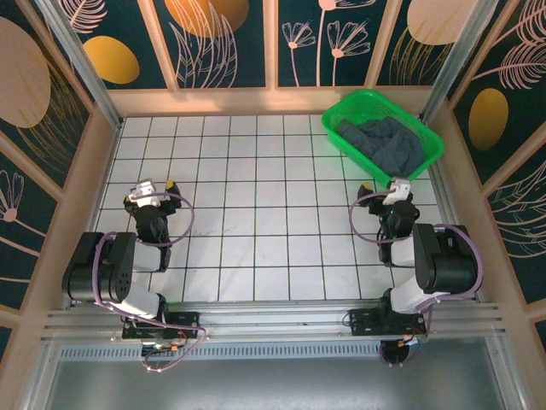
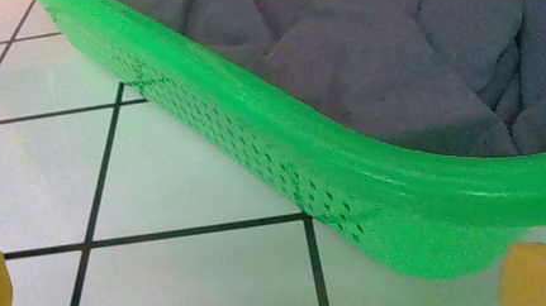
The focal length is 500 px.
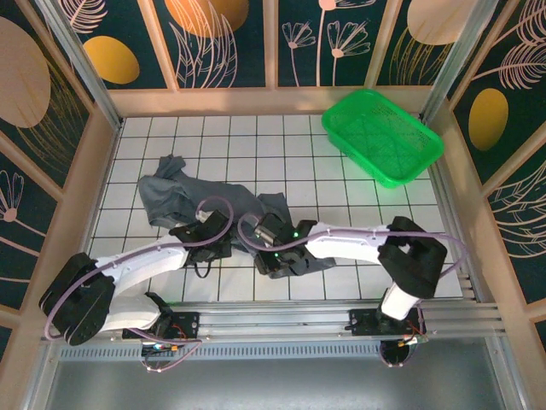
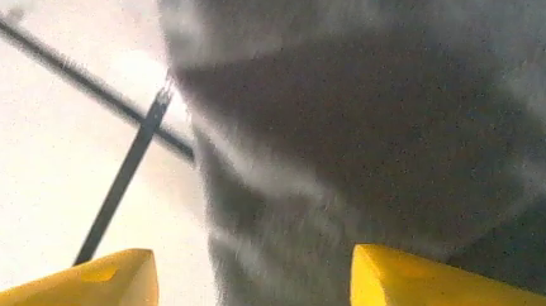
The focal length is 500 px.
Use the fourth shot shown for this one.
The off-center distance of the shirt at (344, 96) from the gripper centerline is 1.9 centimetres to the right.
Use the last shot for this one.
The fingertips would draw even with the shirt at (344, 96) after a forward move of 2.6 centimetres.
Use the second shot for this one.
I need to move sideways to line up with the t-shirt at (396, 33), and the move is 6.7 centimetres to the right.
